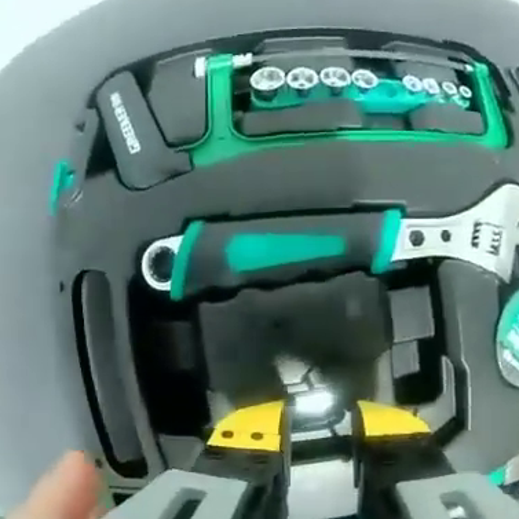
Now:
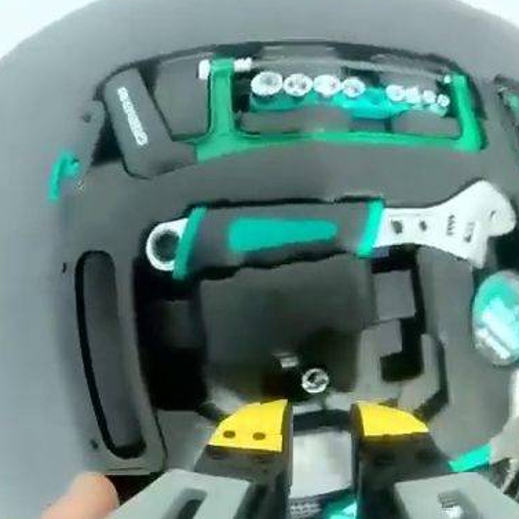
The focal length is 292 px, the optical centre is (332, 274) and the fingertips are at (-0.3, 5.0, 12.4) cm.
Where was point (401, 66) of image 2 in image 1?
[417, 55]
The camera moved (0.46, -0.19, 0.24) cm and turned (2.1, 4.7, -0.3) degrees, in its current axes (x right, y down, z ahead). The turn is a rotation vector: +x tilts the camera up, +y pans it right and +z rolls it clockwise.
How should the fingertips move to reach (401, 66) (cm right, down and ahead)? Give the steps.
Match in image 1: (417, 55)
Lens distortion: too large to triangulate
Estimated depth ~ 13.3 cm
Right of the camera ~ 4.0 cm
Down from the camera ~ -11.9 cm
Offset = (right, down, depth) - fingertips = (4.0, -11.9, 13.3) - (-0.3, 5.0, 12.4) = (4.3, -16.9, 0.9) cm
Between the fingers? no
